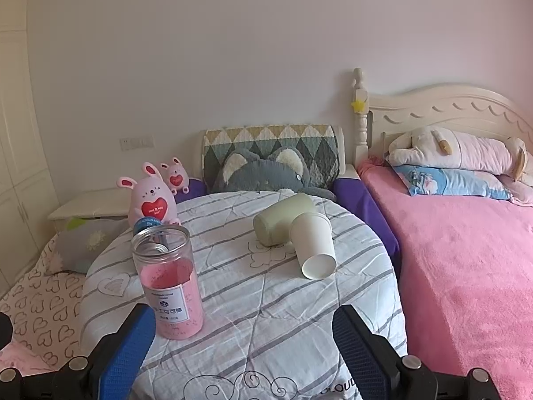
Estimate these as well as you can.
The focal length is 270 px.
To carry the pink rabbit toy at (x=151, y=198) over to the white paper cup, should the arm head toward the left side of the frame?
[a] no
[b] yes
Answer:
[a] no
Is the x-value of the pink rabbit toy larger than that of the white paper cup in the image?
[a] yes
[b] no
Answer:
[b] no
